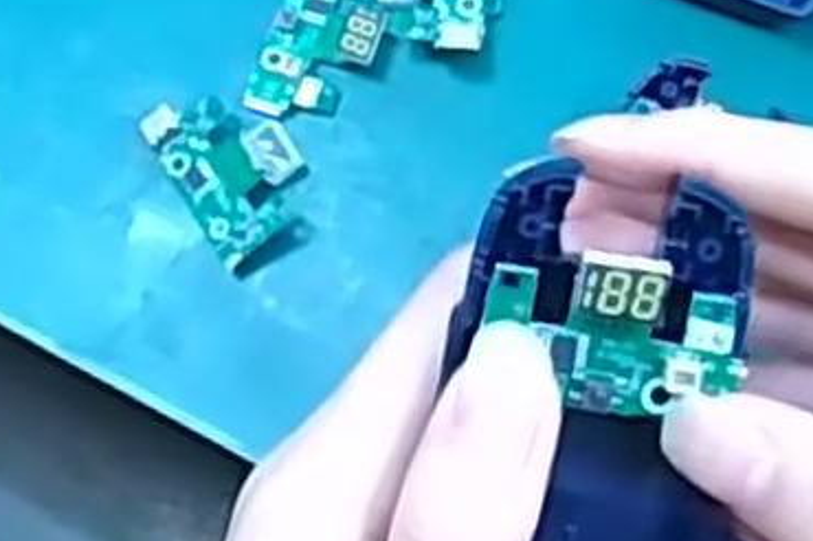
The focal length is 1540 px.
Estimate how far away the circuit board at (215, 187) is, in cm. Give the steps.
Edge pixels: (159, 103), (260, 266)
Actual span: about 4.3 cm
Span in pixels = sqrt((260 - 159)^2 + (266 - 103)^2) = 192 px
Depth = focal length * actual span / span in pixels = 1540 * 4.3 / 192 = 34.5 cm
